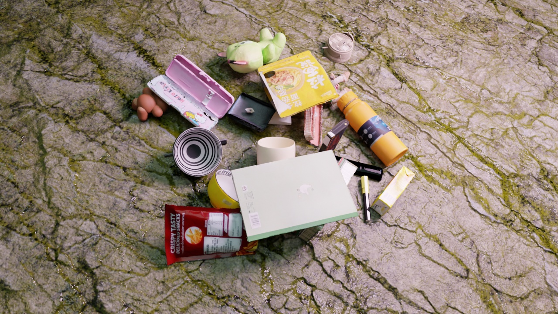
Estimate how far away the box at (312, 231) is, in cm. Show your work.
Edges: (349, 162), (303, 240)
Real span ~ 22.1 cm
Span in the image = sqrt((349 - 303)**2 + (240 - 162)**2) = 91 px
Focal length ~ 400 px
Distance from the camera = focal length * real span / span in the image = 400 * 22.1 / 91 = 97.1 cm
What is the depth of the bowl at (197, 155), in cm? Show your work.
Edges: (172, 151), (222, 151)
Real span ~ 12.5 cm
Span in the image = 222 - 172 = 50 px
Distance from the camera = focal length * real span / span in the image = 400 * 12.5 / 50 = 100.0 cm
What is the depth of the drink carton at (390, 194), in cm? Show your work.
Edges: (410, 170), (376, 211)
Real span ~ 14.2 cm
Span in the image = sqrt((410 - 376)**2 + (211 - 170)**2) = 53 px
Distance from the camera = focal length * real span / span in the image = 400 * 14.2 / 53 = 107.2 cm
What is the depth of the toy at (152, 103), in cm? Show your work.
Edges: (139, 96), (161, 116)
Real span ~ 8.1 cm
Span in the image = sqrt((161 - 139)**2 + (116 - 96)**2) = 30 px
Distance from the camera = focal length * real span / span in the image = 400 * 8.1 / 30 = 108.0 cm
